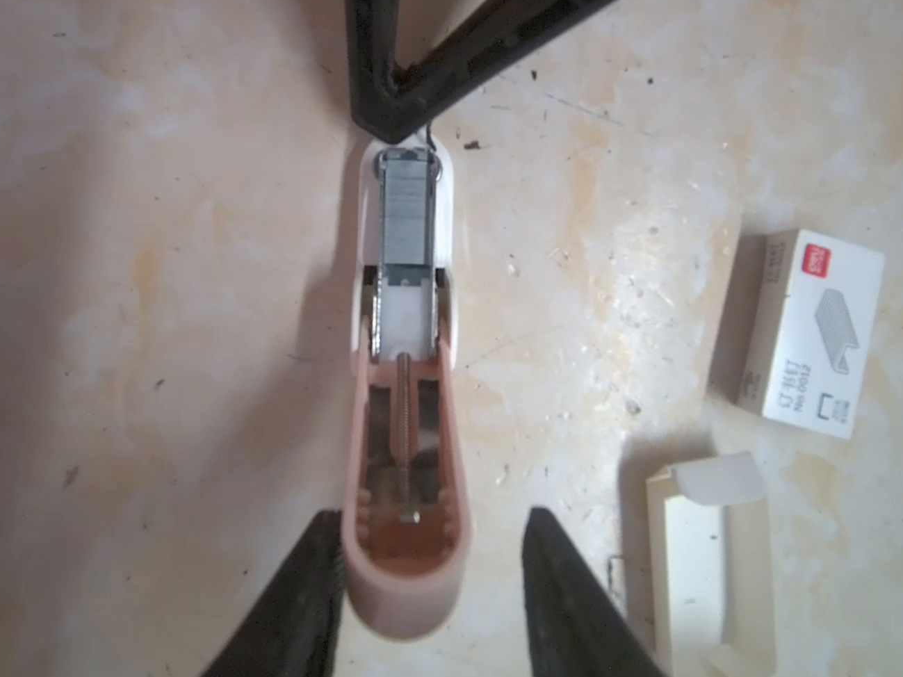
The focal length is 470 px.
[request] If x were measured rightward from the left edge, which of the open white tray seen at (x=701, y=550) and the image centre would have the higher x, the object or the centre?
[reply] The object.
[request] Swinging the camera to the right, is the open white tray seen at (x=701, y=550) lost from view earlier or later than the middle of the current shot?
[reply] Later.
